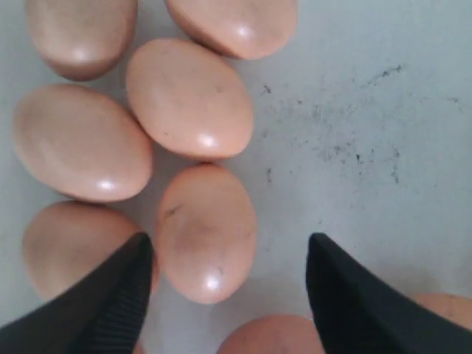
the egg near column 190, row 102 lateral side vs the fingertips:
Left.
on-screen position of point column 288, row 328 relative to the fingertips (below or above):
Below.
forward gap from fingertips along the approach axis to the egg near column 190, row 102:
1.3 inches.
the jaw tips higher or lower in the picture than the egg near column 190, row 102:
Lower.
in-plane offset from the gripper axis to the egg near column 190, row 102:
0.6 inches to the left and 1.8 inches up.
